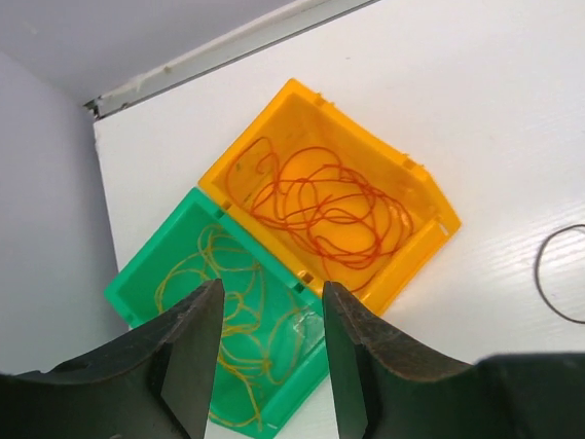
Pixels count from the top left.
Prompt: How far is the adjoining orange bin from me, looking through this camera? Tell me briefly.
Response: Roughly 377 millimetres.

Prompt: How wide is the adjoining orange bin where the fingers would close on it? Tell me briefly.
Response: Somewhere near 118 millimetres.

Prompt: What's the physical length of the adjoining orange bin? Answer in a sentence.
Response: My estimate is 179 millimetres.

